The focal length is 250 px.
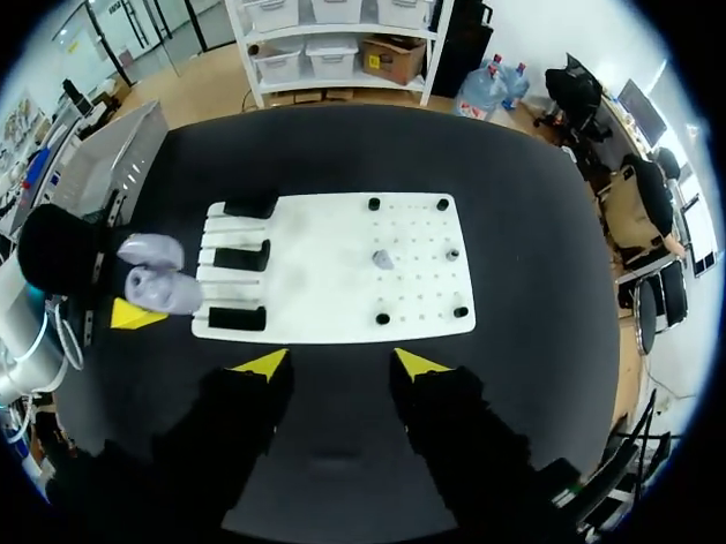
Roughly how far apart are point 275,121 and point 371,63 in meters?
1.346

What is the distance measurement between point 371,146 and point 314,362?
27.0cm

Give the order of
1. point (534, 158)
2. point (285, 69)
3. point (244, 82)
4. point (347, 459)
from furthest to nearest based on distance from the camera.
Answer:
point (244, 82) → point (285, 69) → point (534, 158) → point (347, 459)

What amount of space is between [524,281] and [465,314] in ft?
0.345

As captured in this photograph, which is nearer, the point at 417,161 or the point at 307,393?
the point at 307,393

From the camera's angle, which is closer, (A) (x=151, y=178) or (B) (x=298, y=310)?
(B) (x=298, y=310)

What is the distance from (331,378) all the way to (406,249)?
0.488 ft

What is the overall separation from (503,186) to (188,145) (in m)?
0.496

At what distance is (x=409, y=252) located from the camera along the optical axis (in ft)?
0.813

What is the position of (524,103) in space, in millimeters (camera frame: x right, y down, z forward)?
(1537, -1539, 1472)

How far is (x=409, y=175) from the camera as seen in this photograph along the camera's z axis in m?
0.284

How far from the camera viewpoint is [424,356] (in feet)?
0.738

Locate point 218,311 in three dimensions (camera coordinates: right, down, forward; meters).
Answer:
(-0.132, 0.038, 0.195)

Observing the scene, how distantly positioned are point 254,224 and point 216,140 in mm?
194

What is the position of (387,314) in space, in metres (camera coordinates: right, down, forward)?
(0.022, 0.038, 0.218)

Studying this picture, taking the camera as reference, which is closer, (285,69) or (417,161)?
(417,161)

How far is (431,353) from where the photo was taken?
0.226m

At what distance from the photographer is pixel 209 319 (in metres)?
0.190

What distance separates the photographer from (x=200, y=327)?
0.210 m

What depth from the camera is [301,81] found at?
115.6cm

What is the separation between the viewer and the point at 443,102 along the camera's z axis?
140.1 cm

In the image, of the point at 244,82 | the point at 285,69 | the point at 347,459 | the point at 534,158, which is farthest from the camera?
the point at 244,82

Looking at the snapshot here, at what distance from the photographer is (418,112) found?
32.3 centimetres
